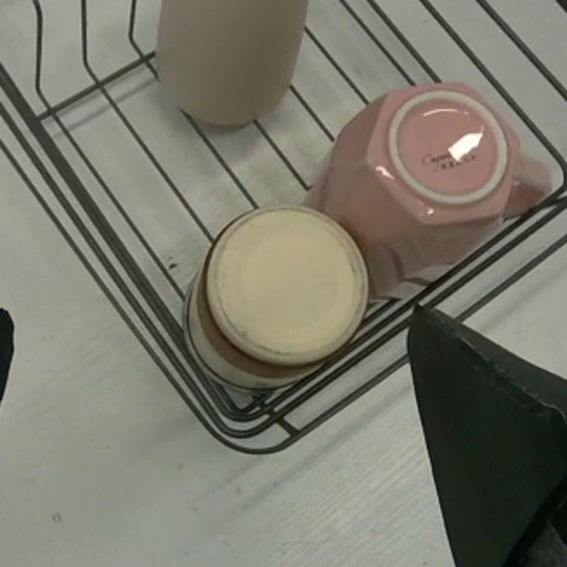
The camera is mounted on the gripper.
Prompt: Would a 170 mm gap between the fingers be wide enough for the pink cup?
Response: yes

Prompt: Say right or left: which way should the pink cup move to be centred horizontally in this photo?
Response: left

